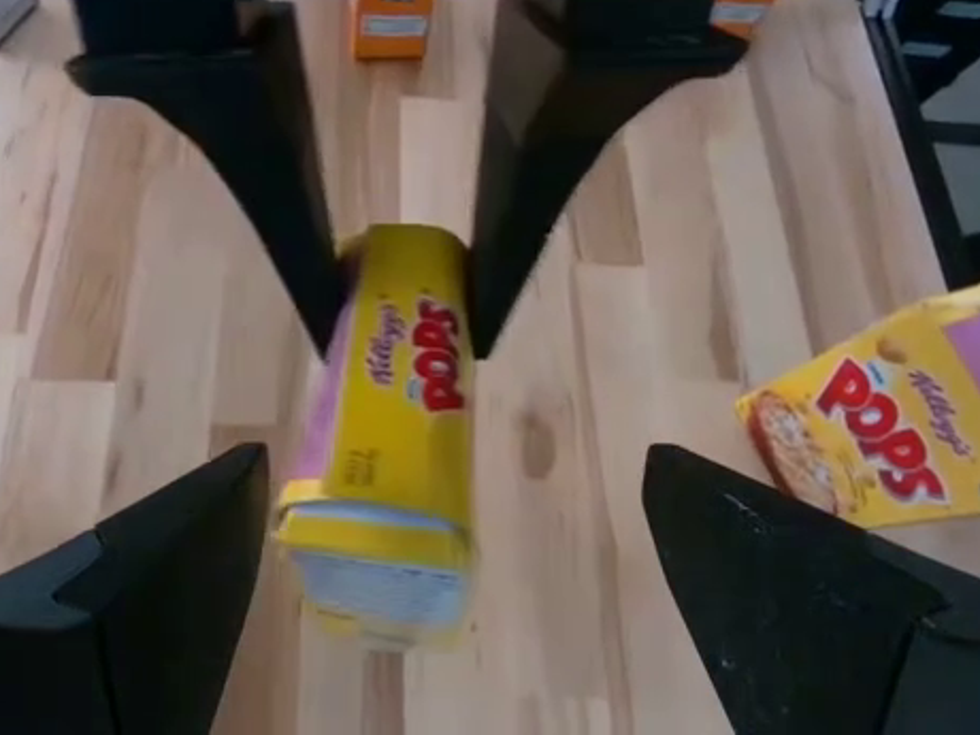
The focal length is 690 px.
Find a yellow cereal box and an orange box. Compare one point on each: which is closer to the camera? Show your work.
Yellow cereal box: pixel (917, 429), depth ~ 25.7 cm
Orange box: pixel (405, 18), depth ~ 37.3 cm
Depths: 25.7 < 37.3
Closer: yellow cereal box
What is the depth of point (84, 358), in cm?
32.0
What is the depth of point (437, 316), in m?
0.141
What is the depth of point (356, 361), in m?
0.134
